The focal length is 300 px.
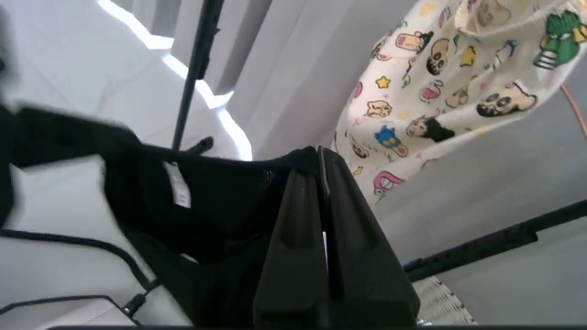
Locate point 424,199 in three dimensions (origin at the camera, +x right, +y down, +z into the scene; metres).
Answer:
(0.430, 0.110, 0.948)

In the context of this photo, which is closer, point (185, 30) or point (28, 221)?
point (28, 221)

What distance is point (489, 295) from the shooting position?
914 mm

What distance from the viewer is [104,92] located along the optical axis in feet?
3.458

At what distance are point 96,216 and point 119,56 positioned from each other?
64.9 centimetres

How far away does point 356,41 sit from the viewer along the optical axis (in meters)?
0.821

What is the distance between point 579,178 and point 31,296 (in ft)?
4.403

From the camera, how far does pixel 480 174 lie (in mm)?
807

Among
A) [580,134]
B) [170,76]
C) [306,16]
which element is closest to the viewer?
[580,134]

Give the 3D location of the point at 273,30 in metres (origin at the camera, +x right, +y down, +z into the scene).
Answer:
(-0.054, -0.434, 0.953)

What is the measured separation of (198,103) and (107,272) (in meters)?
0.693

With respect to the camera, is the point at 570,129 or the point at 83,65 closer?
the point at 570,129

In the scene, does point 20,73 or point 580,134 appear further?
point 20,73

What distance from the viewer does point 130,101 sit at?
1.082 meters

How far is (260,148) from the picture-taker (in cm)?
120.3

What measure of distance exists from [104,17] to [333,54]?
0.981m

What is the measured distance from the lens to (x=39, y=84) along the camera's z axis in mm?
970

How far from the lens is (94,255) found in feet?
2.696

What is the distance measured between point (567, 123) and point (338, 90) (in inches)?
21.85

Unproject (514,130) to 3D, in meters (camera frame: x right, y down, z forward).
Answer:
(0.545, -0.084, 0.711)

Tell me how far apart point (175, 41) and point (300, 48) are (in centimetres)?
55.4

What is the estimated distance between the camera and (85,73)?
1057 mm

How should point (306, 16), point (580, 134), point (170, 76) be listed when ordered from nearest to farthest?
point (580, 134), point (306, 16), point (170, 76)
